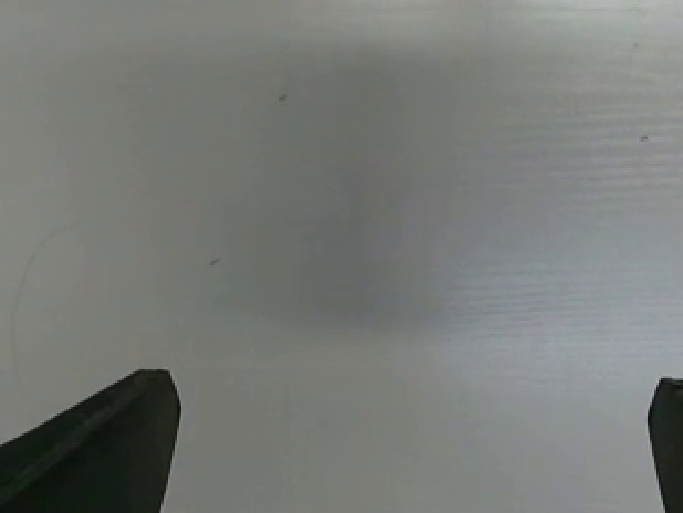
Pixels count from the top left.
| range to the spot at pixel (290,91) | 11.9 inches |
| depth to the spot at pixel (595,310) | 12.3 inches |
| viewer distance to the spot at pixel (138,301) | 13.3 inches |
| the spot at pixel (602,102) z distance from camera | 11.4 inches |
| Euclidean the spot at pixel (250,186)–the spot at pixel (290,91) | 1.5 inches |
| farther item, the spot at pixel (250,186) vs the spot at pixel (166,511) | the spot at pixel (166,511) |
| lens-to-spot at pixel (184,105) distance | 12.2 inches |
